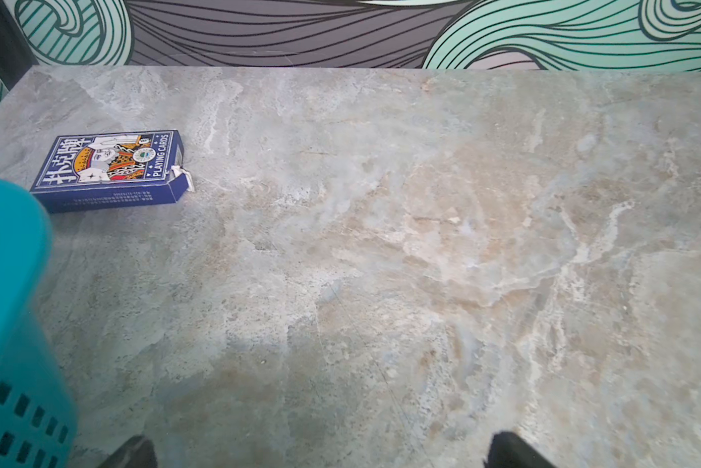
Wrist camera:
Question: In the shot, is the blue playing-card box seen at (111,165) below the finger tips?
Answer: no

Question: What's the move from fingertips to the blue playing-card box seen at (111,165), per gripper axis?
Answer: 14.7 cm to the left, then 2.9 cm up, then 17.3 cm forward

